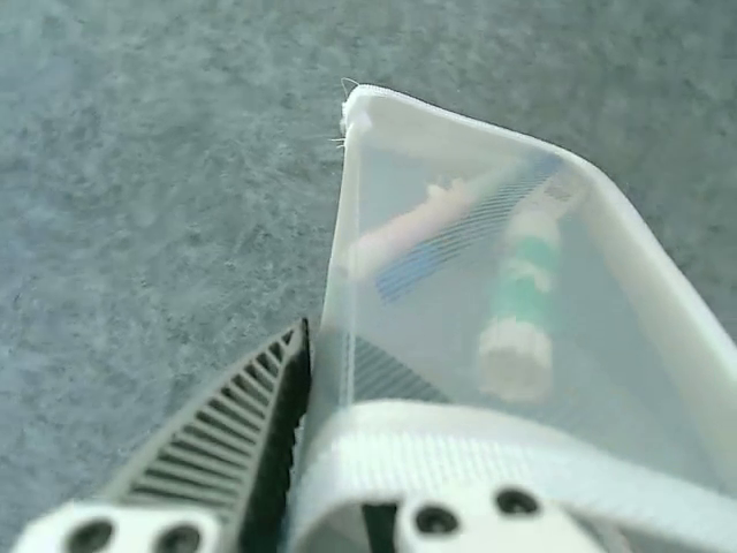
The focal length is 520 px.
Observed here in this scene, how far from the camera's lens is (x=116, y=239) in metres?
0.237

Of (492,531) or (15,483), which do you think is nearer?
(492,531)

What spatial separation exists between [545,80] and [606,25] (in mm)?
41

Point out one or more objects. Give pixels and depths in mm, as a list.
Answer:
- stationery (529, 281): 235 mm
- translucent pouch (599, 347): 231 mm

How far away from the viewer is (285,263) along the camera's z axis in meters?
0.240

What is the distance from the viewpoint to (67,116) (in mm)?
238

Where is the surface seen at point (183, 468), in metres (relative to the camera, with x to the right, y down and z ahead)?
(-0.031, 0.031, 0.087)

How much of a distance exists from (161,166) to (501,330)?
0.171 m

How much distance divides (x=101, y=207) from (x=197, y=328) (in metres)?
0.070

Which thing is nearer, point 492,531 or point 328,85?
point 492,531

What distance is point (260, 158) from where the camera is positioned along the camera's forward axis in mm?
241

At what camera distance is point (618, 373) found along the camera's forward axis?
0.228 meters

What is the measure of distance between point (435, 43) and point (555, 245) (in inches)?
4.37

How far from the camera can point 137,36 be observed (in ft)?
0.789

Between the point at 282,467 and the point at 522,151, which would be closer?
the point at 282,467

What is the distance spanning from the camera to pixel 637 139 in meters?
0.248

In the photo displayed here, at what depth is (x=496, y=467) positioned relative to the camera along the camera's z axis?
0.085 meters

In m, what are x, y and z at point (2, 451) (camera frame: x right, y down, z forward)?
(-0.163, 0.076, 0.232)
